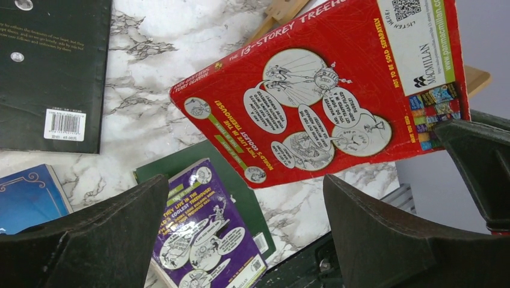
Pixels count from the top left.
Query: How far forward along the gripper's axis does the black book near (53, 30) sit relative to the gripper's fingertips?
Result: 198 millimetres
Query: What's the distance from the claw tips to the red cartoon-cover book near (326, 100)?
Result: 87 millimetres
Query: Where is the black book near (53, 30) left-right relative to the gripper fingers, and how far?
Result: left: 213 millimetres
